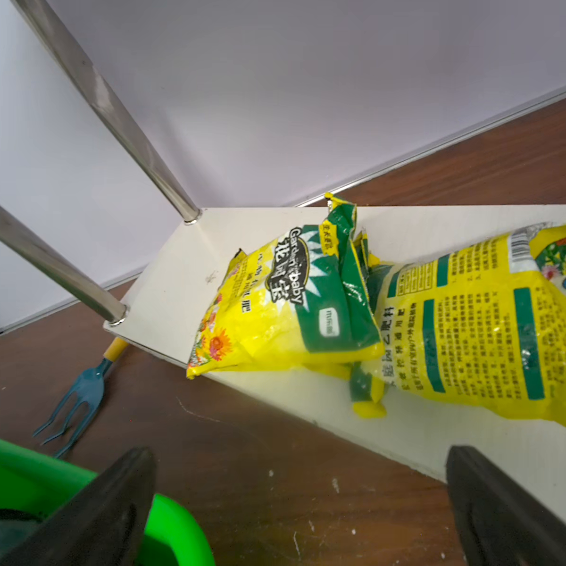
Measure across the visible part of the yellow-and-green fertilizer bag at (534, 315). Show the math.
Real size: about 8.5 cm
Edges: (508, 417), (557, 226)
Apparent size = sqrt((557 - 508)^2 + (417 - 226)^2) = 197 px
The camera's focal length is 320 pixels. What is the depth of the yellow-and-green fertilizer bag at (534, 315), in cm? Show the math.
Depth = focal length * real size / apparent size = 320 * 8.5 / 197 = 13.8 cm
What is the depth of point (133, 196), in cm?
44.6
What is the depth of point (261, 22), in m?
0.322
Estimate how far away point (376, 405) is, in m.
0.200
